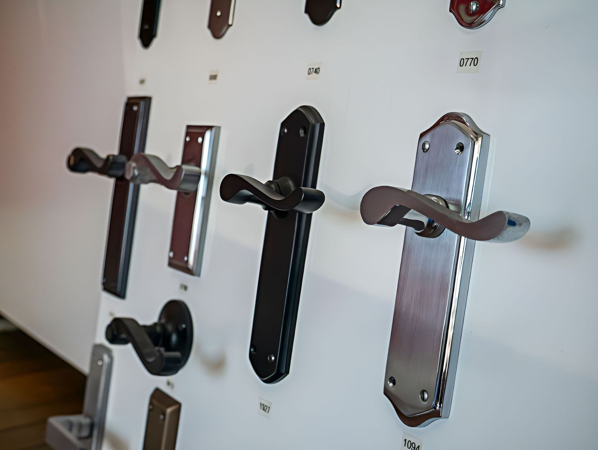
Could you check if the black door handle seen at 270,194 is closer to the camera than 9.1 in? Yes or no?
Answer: no
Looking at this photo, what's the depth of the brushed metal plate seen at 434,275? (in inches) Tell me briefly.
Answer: Roughly 20.0 in.
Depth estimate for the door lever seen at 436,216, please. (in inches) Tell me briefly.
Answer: 18.4 in, roughly.
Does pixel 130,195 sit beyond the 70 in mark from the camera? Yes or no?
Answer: no
